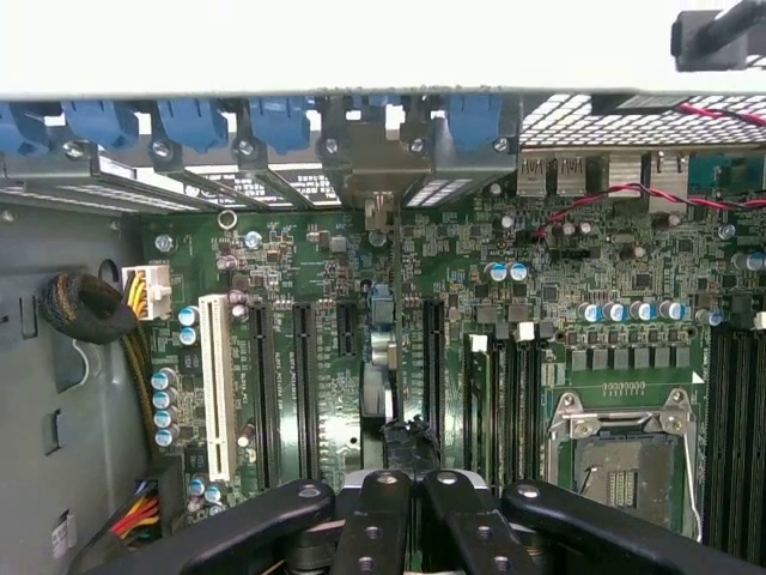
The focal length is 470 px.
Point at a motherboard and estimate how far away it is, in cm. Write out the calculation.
Pixel: (546, 344)
Edge pixels: (151, 338), (709, 357)
Size in pixels = √((709 - 151)² + (357 - 338)²) = 558 px
Physical size ≈ 27.4 cm
Depth = focal length · physical size / size in pixels = 470 · 27.4 / 558 = 23.1 cm
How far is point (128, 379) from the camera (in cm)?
21.7
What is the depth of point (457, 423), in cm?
23.0
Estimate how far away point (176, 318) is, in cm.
22.2
